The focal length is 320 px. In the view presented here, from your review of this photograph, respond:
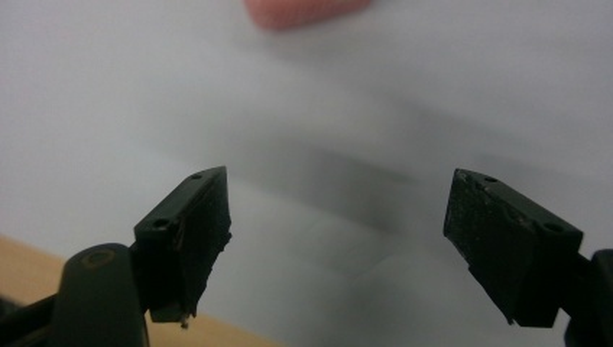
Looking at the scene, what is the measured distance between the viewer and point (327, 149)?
143mm

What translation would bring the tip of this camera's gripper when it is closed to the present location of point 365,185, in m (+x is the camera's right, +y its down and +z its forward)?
(0.018, -0.001, 0.029)

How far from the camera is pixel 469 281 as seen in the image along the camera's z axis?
0.14 metres

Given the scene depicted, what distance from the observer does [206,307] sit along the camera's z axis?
15.2 centimetres

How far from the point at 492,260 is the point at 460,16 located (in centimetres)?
10.8

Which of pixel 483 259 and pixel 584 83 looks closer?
pixel 483 259

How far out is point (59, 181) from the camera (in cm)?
16.0

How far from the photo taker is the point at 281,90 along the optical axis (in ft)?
0.48

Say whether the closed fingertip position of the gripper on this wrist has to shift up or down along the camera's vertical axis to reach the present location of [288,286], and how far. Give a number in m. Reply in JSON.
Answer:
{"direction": "down", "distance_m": 0.047}

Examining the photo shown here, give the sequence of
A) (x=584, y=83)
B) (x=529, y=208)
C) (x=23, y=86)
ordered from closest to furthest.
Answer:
1. (x=529, y=208)
2. (x=584, y=83)
3. (x=23, y=86)

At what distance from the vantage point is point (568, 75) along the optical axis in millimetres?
131

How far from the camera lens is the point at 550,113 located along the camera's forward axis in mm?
132

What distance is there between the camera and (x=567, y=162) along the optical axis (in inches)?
5.18

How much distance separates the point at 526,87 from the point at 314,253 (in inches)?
4.61

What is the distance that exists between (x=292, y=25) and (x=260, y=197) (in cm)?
8.1

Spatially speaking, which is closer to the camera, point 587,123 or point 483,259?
point 483,259

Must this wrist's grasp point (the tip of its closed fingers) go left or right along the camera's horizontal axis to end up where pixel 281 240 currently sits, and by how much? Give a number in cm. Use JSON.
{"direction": "left", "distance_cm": 2.0}

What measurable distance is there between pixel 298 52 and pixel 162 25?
2.69 inches

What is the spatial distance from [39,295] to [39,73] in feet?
0.38

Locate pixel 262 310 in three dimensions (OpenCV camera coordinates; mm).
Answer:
(-21, 65, 149)

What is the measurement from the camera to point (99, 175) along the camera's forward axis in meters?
0.16

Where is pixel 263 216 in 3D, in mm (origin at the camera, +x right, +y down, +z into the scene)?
(-20, 20, 148)

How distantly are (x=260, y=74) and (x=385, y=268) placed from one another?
0.346 ft

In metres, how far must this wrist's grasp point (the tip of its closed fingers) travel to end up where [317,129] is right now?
0.04

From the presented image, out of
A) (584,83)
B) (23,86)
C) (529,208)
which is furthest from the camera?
(23,86)

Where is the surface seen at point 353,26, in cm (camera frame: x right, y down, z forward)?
(2.1, -6.6, 14.0)

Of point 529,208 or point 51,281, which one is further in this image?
point 51,281
